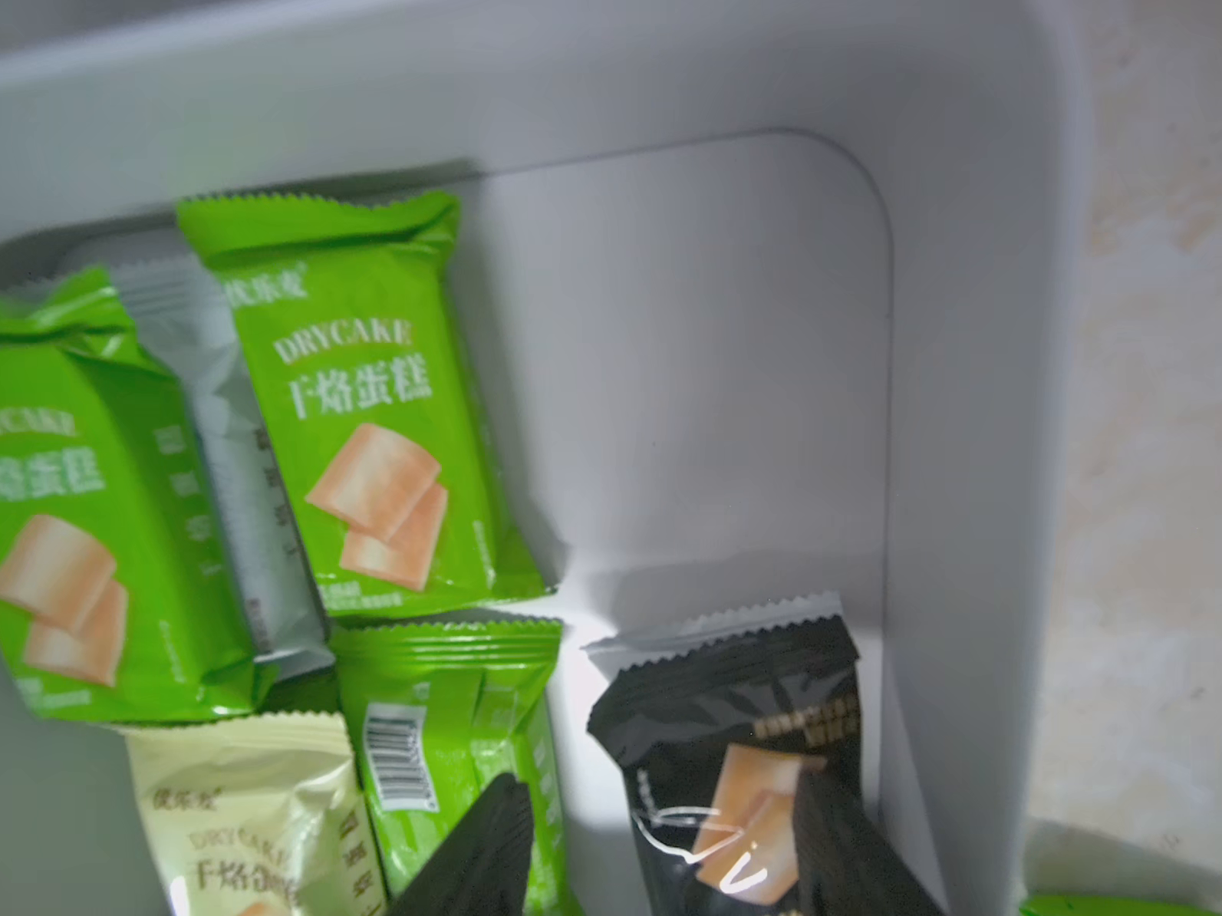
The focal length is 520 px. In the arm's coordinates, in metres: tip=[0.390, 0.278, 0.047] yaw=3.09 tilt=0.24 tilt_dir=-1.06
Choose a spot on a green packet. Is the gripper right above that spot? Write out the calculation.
Green packet: at (330, 272)
Spot straight below the gripper: (668, 772)
Offset right in the image ~ -0.058 m
Offset up in the image ~ 0.082 m
Image right, in the arm's axes = (cos(yaw), sin(yaw)) = (cos(3.09), sin(3.09)) = (-0.999, 0.052)
Image up, in the arm's axes = (-sin(yaw), cos(yaw)) = (-0.052, -0.999)
Move = offset right * image right + offset up * image up = -0.058 * (-0.999, 0.052) + 0.082 * (-0.052, -0.999) = (0.054, -0.085) m
Target = tip + move = (0.390, 0.278) + (0.054, -0.085) = (0.444, 0.193) m
Length of the move = sqrt(0.054**2 + (-0.085)**2) = 0.101 m
Lined up (within 0.02 m)? 0.101 >= 0.02, so no
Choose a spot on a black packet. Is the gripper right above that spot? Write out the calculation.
Black packet: at (718, 723)
Spot straight below the gripper: (668, 772)
Offset right in the image ~ 0.008 m
Offset up in the image ~ 0.011 m
Image right, in the arm's axes = (cos(yaw), sin(yaw)) = (cos(3.09), sin(3.09)) = (-0.999, 0.052)
Image up, in the arm's axes = (-sin(yaw), cos(yaw)) = (-0.052, -0.999)
Move = offset right * image right + offset up * image up = 0.008 * (-0.999, 0.052) + 0.011 * (-0.052, -0.999) = (-0.009, -0.011) m
Target = tip + move = (0.390, 0.278) + (-0.009, -0.011) = (0.381, 0.267) m
Length of the move = sqrt((-0.009)**2 + (-0.011)**2) = 0.014 m
Lined up (within 0.02 m)? 0.014 < 0.02, so yes
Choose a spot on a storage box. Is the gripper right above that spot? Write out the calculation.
Storage box: at (775, 192)
Spot straight below the gripper: (668, 772)
Offset right in the image ~ 0.016 m
Offset up in the image ~ 0.097 m
Image right, in the arm's axes = (cos(yaw), sin(yaw)) = (cos(3.09), sin(3.09)) = (-0.999, 0.052)
Image up, in the arm's axes = (-sin(yaw), cos(yaw)) = (-0.052, -0.999)
Move = offset right * image right + offset up * image up = 0.016 * (-0.999, 0.052) + 0.097 * (-0.052, -0.999) = (-0.021, -0.096) m
Target = tip + move = (0.390, 0.278) + (-0.021, -0.096) = (0.369, 0.182) m
Length of the move = sqrt((-0.021)**2 + (-0.096)**2) = 0.098 m
Lined up (within 0.02 m)? 0.098 >= 0.02, so no
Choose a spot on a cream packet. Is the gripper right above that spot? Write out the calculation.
Cream packet: at (248, 793)
Spot straight below the gripper: (668, 772)
Offset right in the image ~ -0.087 m
Offset up in the image ~ -0.014 m
Image right, in the arm's axes = (cos(yaw), sin(yaw)) = (cos(3.09), sin(3.09)) = (-0.999, 0.052)
Image up, in the arm's axes = (-sin(yaw), cos(yaw)) = (-0.052, -0.999)
Move = offset right * image right + offset up * image up = -0.087 * (-0.999, 0.052) + (-0.014) * (-0.052, -0.999) = (0.088, 0.009) m
Target = tip + move = (0.390, 0.278) + (0.088, 0.009) = (0.478, 0.287) m
Length of the move = sqrt(0.088**2 + 0.009**2) = 0.088 m
Lined up (within 0.02 m)? 0.088 >= 0.02, so no
